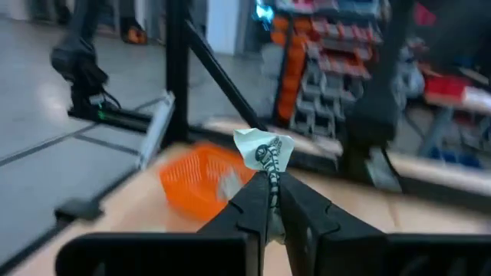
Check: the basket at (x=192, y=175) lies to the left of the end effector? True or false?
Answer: True.
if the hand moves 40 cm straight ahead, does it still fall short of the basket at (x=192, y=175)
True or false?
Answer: False.
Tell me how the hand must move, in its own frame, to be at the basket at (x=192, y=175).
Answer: Left 9.7 cm, down 13.4 cm and forward 24.8 cm.
